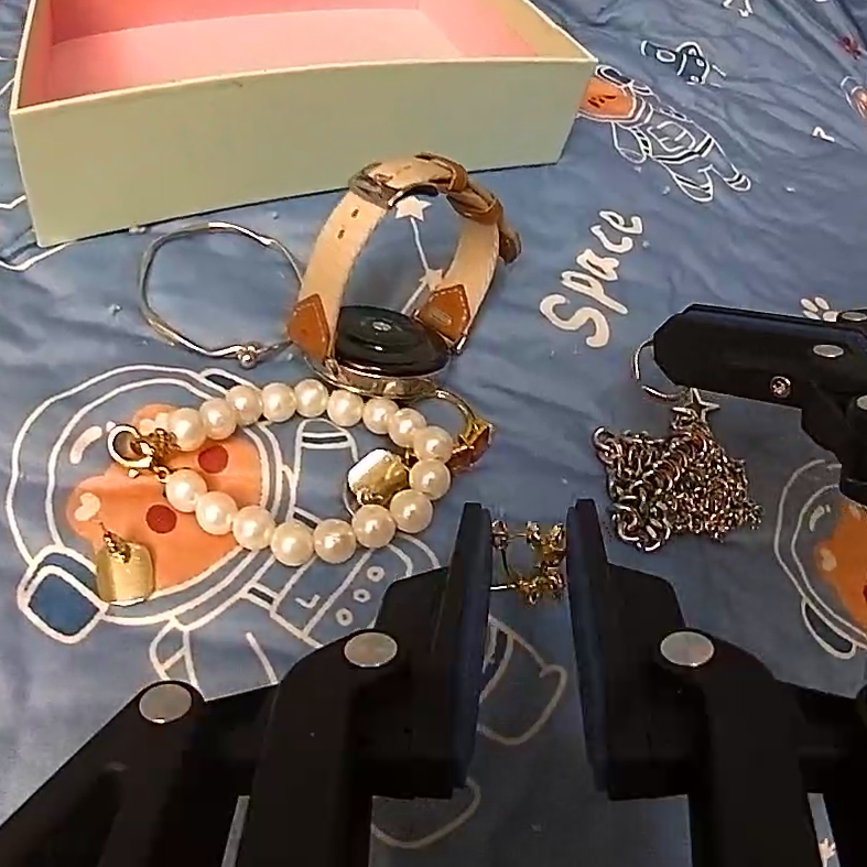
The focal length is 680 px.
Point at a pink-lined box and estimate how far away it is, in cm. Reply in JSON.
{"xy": [188, 60], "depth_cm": 24.8}
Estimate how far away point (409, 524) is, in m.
0.145
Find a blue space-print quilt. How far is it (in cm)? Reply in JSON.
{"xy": [837, 99], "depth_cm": 42.8}
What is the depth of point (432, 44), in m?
0.311
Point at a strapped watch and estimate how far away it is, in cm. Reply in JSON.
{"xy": [366, 347], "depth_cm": 17.1}
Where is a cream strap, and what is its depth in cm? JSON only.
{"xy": [371, 193], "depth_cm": 15.6}
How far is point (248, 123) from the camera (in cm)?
17.9
